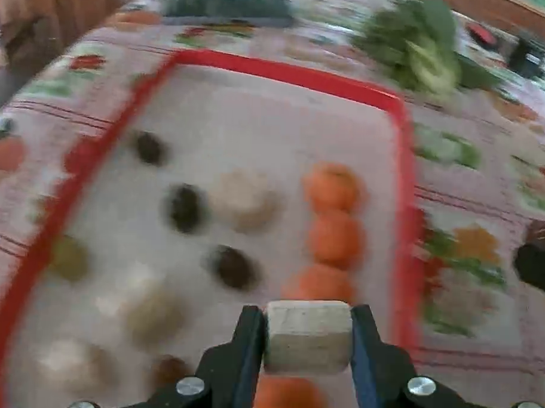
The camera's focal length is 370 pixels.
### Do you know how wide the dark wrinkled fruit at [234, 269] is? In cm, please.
2.7 centimeters

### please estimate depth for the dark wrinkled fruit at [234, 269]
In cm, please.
18.5 centimeters

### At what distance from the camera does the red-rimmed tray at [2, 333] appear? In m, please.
0.135 meters

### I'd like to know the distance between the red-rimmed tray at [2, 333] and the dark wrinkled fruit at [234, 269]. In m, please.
0.134 meters

